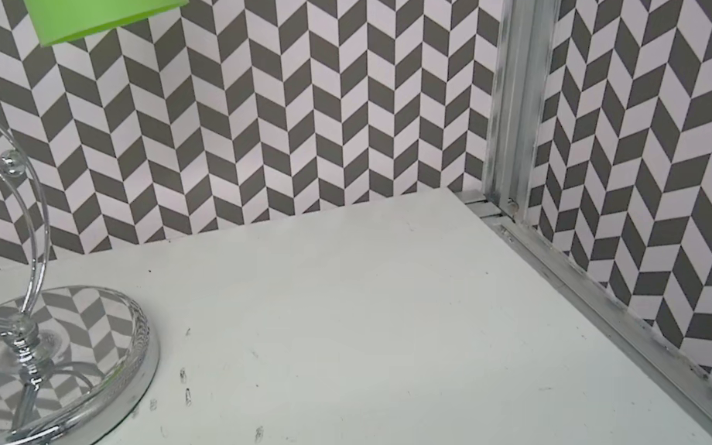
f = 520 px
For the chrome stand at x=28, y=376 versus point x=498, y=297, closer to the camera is the chrome stand at x=28, y=376.
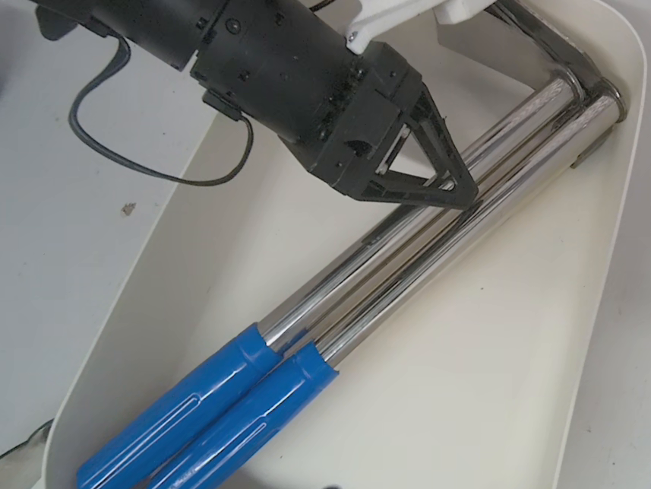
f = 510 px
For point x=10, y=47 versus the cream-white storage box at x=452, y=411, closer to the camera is the cream-white storage box at x=452, y=411.
